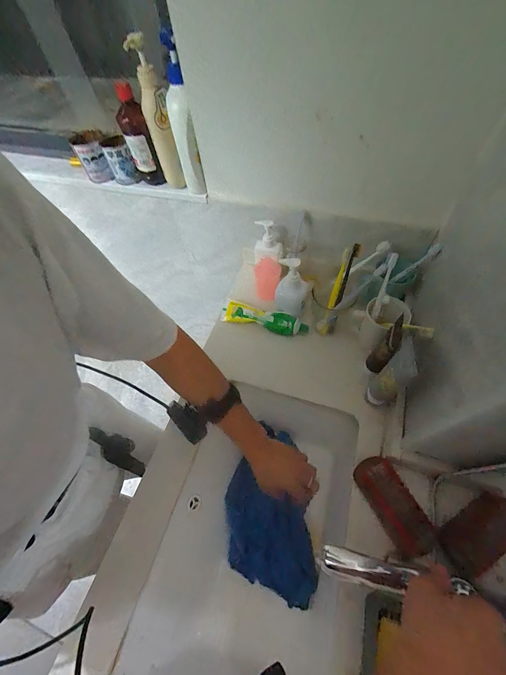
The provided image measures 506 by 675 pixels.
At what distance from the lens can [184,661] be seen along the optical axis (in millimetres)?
398

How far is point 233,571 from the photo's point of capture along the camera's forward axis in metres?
0.492

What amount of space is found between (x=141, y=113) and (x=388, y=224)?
1.771 feet

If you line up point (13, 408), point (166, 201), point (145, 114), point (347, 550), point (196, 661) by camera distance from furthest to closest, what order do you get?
point (166, 201), point (145, 114), point (196, 661), point (347, 550), point (13, 408)

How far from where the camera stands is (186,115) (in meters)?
0.508

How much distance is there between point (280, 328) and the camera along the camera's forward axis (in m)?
0.609

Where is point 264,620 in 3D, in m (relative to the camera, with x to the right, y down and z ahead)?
(0.019, 0.467, 0.452)

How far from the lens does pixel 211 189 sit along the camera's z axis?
61.2cm

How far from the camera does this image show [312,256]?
0.704 metres

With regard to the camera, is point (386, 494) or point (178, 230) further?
point (178, 230)

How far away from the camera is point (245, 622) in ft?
1.468

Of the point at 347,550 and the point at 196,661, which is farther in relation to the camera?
the point at 196,661

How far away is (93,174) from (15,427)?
0.691m

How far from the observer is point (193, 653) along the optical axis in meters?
0.407

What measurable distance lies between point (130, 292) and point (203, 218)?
0.449m

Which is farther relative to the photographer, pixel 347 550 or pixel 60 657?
pixel 60 657

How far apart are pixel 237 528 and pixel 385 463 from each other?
304 millimetres

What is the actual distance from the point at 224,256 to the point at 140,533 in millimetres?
632

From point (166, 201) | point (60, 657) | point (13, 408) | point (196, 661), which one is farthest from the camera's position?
point (166, 201)

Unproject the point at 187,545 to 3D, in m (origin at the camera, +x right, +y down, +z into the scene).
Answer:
(-0.118, 0.374, 0.492)

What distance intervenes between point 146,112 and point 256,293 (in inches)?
17.47

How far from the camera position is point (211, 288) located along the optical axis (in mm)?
875

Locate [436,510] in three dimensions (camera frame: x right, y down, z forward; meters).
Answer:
(0.286, 0.270, 0.427)
